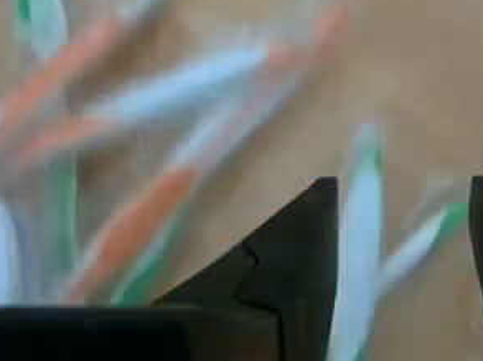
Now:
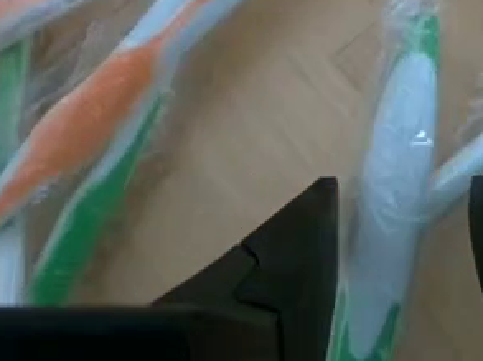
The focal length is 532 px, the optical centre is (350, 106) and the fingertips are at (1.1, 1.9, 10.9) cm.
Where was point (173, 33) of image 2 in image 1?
[207, 156]
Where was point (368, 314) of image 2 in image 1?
[344, 352]
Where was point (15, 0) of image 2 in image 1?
[78, 128]
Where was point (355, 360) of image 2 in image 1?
out of view
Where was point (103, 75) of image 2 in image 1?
[156, 188]
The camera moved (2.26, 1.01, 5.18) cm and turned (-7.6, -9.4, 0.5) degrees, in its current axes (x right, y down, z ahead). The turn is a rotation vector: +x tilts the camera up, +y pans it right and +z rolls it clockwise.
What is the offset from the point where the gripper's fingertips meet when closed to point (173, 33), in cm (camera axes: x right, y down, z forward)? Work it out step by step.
Match in image 1: (207, 156)
Lens distortion: small
Corrected for the turn = (207, 156) rotated by (7.6, 9.4, -0.5) degrees = (298, 86)
Parallax in x = 298 - 173 = 125 px
Pixels from centre = 298 - 350 = -52 px
Depth = (focal length × move right - pixels from centre × move ahead) / parallax = (532 × 2.26 - (-52) × 5.18) / 125 = (1202.32 - (-269.36)) / 125 = 1471.68 / 125 = 11.8 cm
Right of the camera = (x - centre x) × depth / focal length = (173 - 350) × 11.8 / 532 = -3.9 cm
Down from the camera = (y - centre y) × depth / focal length = (33 - 106) × 11.8 / 532 = -1.6 cm
Offset = (right, down, depth) - fingertips = (-3.9, -1.6, 11.8) - (1.1, 1.9, 10.9) = (-5.0, -3.5, 0.9) cm
Between the fingers? no
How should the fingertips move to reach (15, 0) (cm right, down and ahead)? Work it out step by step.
Match in image 1: (78, 128)
Lens distortion: small
Corrected for the turn = (78, 128) rotated by (7.6, 9.4, -0.5) degrees = (180, 60)
Parallax in x = 180 - 15 = 165 px
Pixels from centre = 180 - 350 = -170 px
Depth = (focal length × move right - pixels from centre × move ahead) / parallax = (532 × 2.26 - (-170) × 5.18) / 165 = (1202.32 - (-880.6)) / 165 = 2082.92 / 165 = 12.6 cm
Right of the camera = (x - centre x) × depth / focal length = (15 - 350) × 12.6 / 532 = -7.9 cm
Down from the camera = (y - centre y) × depth / focal length = (0 - 106) × 12.6 / 532 = -2.5 cm
Offset = (right, down, depth) - fingertips = (-7.9, -2.5, 12.6) - (1.1, 1.9, 10.9) = (-9.0, -4.4, 1.7) cm
Between the fingers? no
